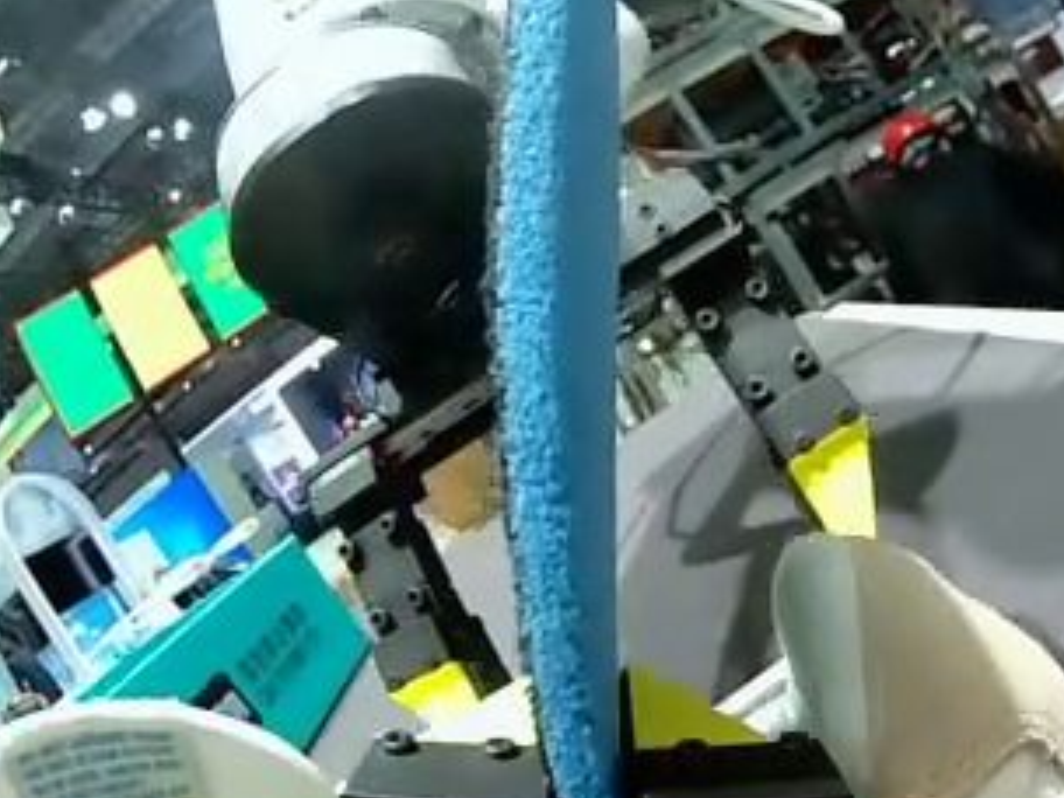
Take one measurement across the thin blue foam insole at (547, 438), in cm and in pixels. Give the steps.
Physical size ≈ 1.2 cm
Opposite edges: (500, 439), (612, 438)
Apparent size = √((612 - 500)² + (439 - 438)²) = 112 px
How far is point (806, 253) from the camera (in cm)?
241.2
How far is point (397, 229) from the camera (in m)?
0.15
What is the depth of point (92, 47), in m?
4.37
